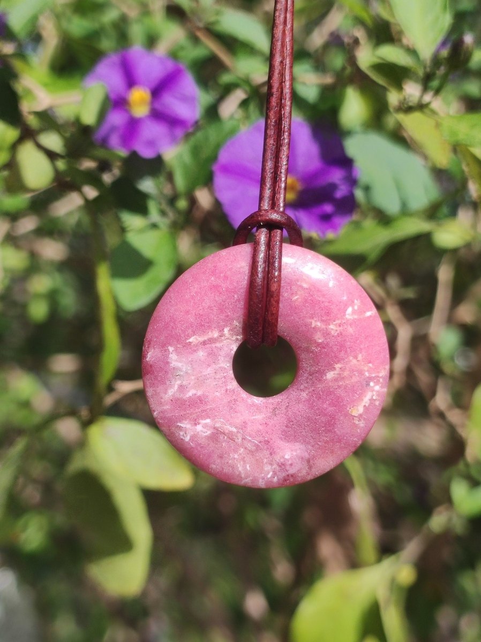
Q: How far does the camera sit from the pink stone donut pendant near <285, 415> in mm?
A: 134 mm
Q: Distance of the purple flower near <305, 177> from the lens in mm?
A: 173 mm
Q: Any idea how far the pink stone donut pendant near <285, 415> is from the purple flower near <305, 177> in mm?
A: 60 mm
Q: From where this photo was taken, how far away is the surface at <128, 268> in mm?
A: 161 mm
